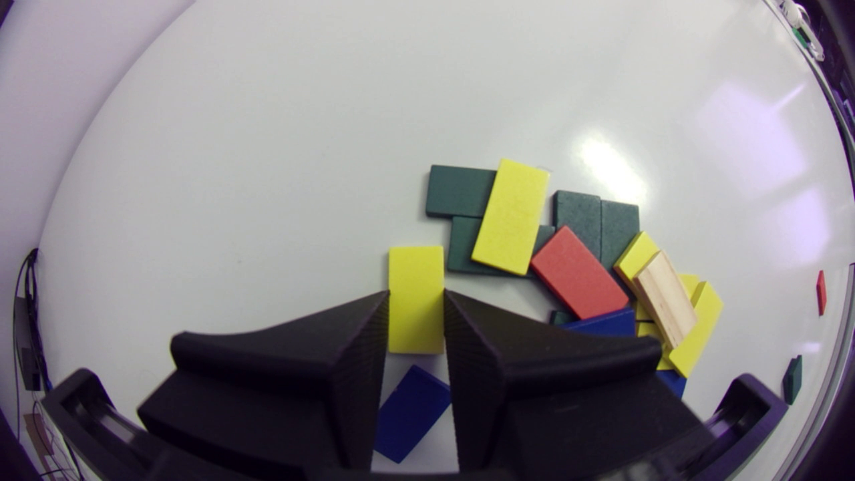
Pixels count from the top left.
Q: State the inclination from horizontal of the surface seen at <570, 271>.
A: 3 degrees
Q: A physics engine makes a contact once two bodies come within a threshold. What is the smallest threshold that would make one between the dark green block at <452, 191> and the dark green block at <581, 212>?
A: 2.6 cm
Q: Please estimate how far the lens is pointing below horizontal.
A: 79 degrees
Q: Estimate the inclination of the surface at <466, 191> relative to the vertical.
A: 89 degrees
